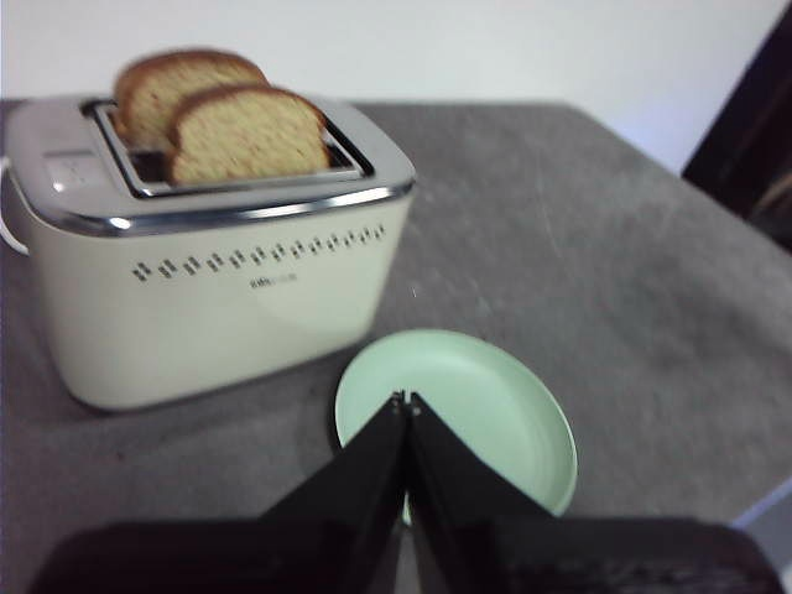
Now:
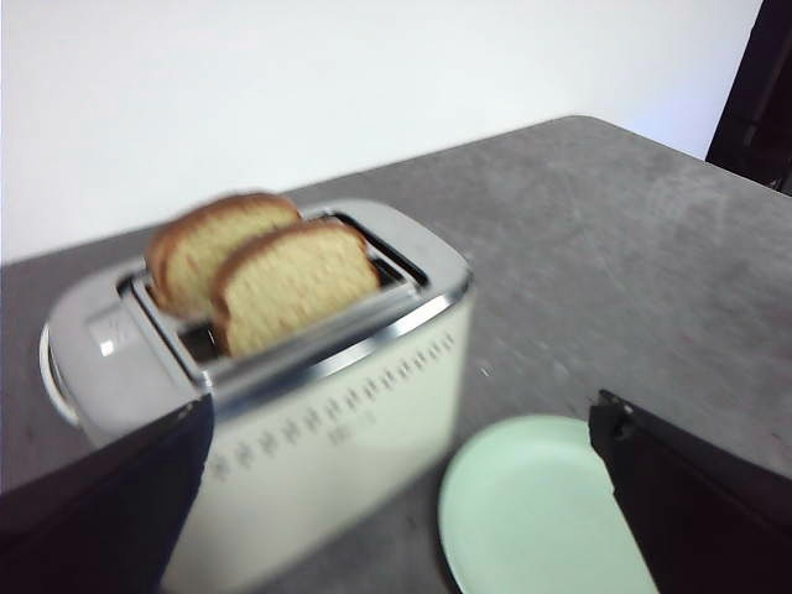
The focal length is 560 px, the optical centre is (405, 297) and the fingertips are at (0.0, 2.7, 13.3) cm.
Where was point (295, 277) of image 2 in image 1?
[249, 133]
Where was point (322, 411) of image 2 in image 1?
[249, 256]
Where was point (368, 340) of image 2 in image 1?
[305, 204]
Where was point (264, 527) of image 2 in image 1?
[174, 350]
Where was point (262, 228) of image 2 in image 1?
[229, 83]
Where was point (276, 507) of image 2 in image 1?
[189, 335]
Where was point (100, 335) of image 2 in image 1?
[55, 140]
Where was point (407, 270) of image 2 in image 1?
[357, 160]
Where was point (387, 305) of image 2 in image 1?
[330, 181]
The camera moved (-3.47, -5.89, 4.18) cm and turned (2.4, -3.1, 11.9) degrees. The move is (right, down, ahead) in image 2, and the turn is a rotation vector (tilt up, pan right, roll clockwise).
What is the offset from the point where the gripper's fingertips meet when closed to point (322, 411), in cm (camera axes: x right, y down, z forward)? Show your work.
Match in image 1: (249, 256)
Lens distortion: small
With the camera's turn undone = (249, 256) rotated by (-2.4, 3.1, -11.9) degrees = (279, 309)
Parallax in y = 309 − 411 = -102 px
Pixels from centre = 309 − 297 = 12 px
Depth = (focal length × move down − pixels from centre × move ahead) ÷ parallax = (560 × (-5.89) − 12 × 4.18) ÷ (-102) = (-3298.4 − 50.16) ÷ (-102) = -3348.56 ÷ (-102) = 32.8 cm
Right of the camera = (x − centre x) × depth ÷ focal length = (322 − 405) × 32.8 ÷ 560 = -4.9 cm
Down from the camera = (y − centre y) × depth ÷ focal length = (411 − 297) × 32.8 ÷ 560 = 6.7 cm
Offset = (right, down, depth) − fingertips = (-4.9, 6.7, 32.8) − (0.0, 2.7, 13.3) = (-4.9, 4.0, 19.5) cm
Would closing now pinch that exact spot? no
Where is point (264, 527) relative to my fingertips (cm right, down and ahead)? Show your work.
Match in image 1: (174, 350)
Lens distortion: small
With the camera's turn undone = (174, 350) rotated by (-2.4, 3.1, -11.9) degrees = (225, 415)
Parallax in y = 415 − 527 = -112 px
Pixels from centre = 415 − 297 = 118 px
Depth = (focal length × move down − pixels from centre × move ahead) ÷ parallax = (560 × (-5.89) − 118 × 4.18) ÷ (-112) = (-3298.4 − 493.24) ÷ (-112) = -3791.64 ÷ (-112) = 33.9 cm
Right of the camera = (x − centre x) × depth ÷ focal length = (264 − 405) × 33.9 ÷ 560 = -8.5 cm
Down from the camera = (y − centre y) × depth ÷ focal length = (527 − 297) × 33.9 ÷ 560 = 13.9 cm
Offset = (right, down, depth) − fingertips = (-8.5, 13.9, 33.9) − (0.0, 2.7, 13.3) = (-8.5, 11.2, 20.6) cm
Would closing now pinch that exact spot? no
